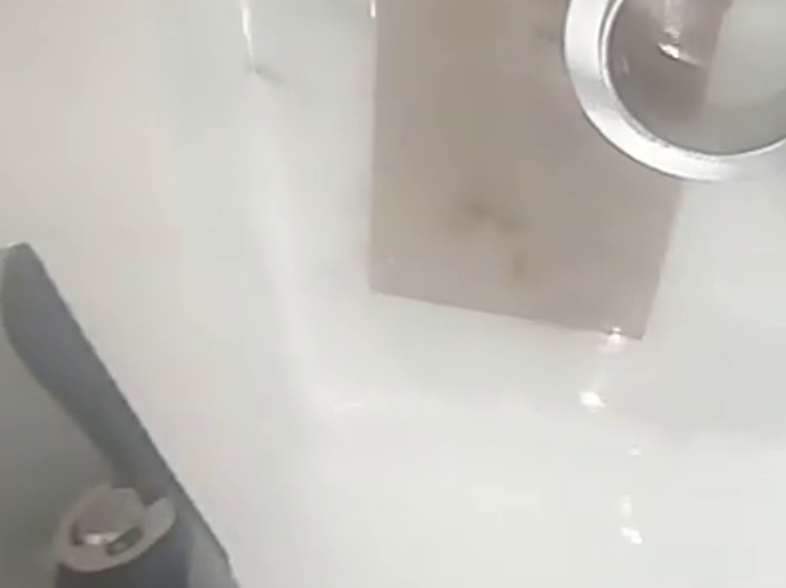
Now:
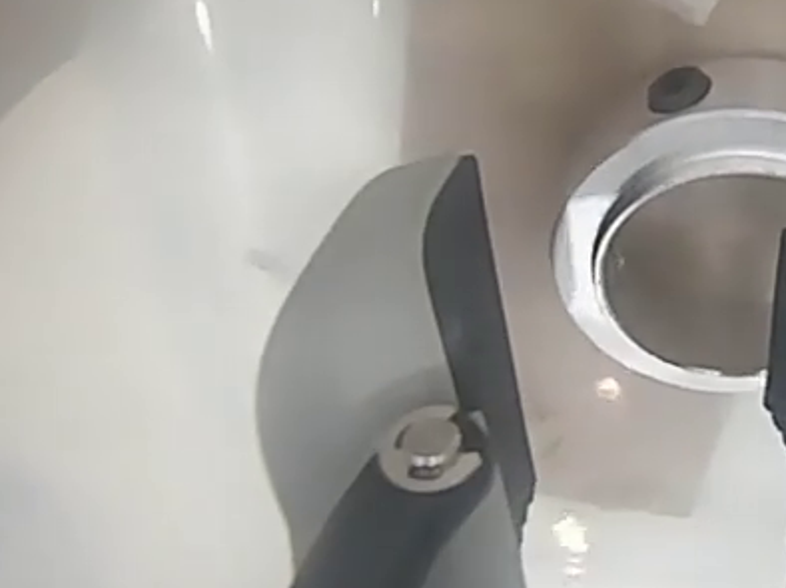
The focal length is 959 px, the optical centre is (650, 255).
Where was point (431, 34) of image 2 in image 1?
out of view
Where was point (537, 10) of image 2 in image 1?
out of view
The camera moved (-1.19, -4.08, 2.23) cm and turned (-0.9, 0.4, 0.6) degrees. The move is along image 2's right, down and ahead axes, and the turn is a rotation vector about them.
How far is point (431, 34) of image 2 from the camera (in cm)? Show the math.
In image 1: out of view, so can't triangulate
Depth ≈ 13.5 cm
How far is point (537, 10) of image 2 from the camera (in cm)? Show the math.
In image 1: out of view, so can't triangulate
Depth ≈ 13.2 cm
